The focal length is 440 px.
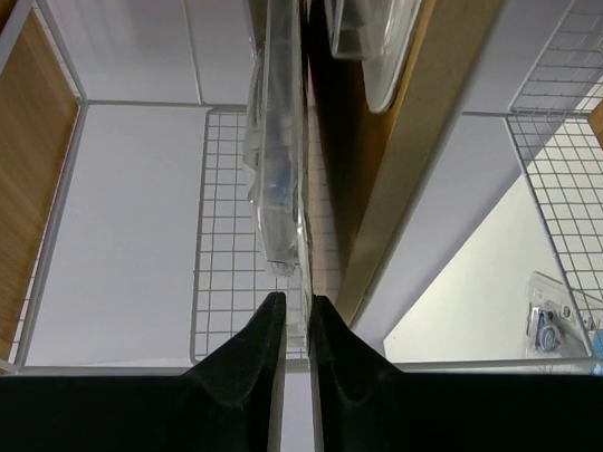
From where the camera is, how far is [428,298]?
0.723m

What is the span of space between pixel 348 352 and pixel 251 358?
20 millimetres

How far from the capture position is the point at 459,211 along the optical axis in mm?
527

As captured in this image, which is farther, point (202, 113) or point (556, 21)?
point (202, 113)

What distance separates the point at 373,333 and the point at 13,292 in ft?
2.643

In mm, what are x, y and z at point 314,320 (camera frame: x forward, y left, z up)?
(112, -3, -24)

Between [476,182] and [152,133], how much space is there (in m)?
0.332

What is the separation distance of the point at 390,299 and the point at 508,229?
0.326 m

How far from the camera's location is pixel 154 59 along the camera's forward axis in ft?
0.998

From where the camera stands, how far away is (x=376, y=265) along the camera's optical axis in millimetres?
122

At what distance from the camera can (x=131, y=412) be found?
3.1 centimetres

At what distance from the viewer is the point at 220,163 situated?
1.005ft

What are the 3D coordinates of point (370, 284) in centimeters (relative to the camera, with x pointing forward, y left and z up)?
(13.6, -2.1, -1.8)

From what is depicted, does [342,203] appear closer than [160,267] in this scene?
Yes

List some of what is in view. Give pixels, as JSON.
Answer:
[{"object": "clear blister pack", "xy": [280, 141]}]

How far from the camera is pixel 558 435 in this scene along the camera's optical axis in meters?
0.030

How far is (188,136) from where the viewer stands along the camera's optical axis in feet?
1.243

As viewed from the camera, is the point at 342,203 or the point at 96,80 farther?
the point at 96,80
